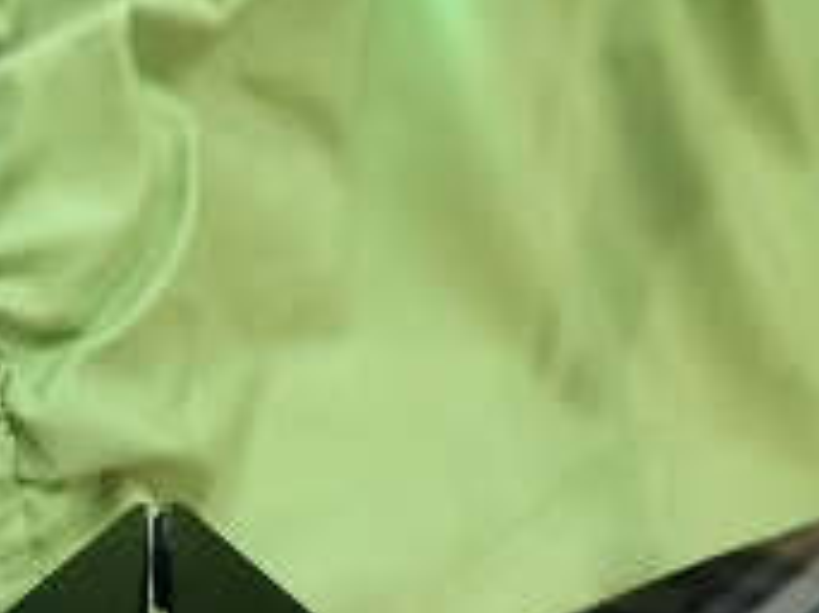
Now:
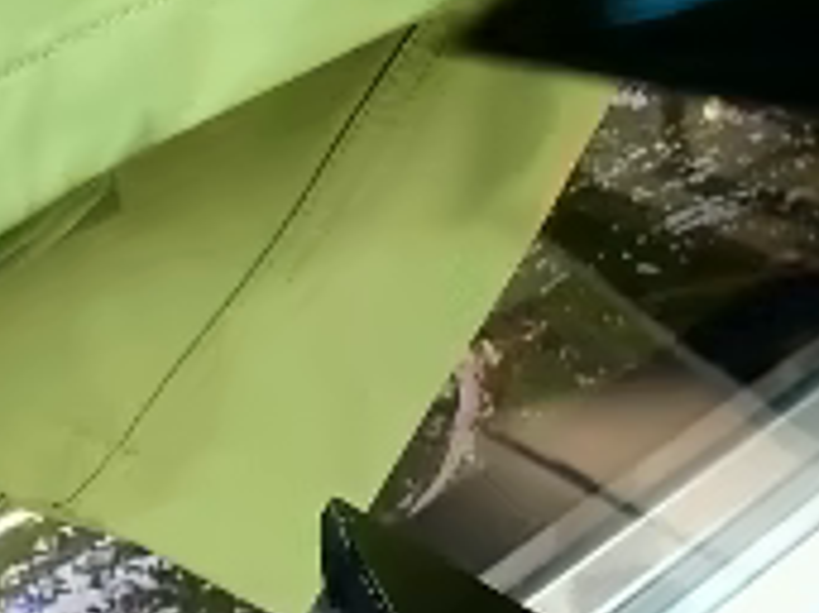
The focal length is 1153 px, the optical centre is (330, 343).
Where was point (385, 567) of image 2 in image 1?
on the gripper
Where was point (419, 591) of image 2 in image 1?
on the gripper
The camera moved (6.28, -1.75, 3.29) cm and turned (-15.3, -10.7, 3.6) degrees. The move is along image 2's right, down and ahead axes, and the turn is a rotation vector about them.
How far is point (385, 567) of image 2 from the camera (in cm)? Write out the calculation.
In image 1: it moves with the camera, so can't triangulate
Depth ~ 13.9 cm
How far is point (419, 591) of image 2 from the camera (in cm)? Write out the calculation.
In image 1: it moves with the camera, so can't triangulate
Depth ~ 13.1 cm
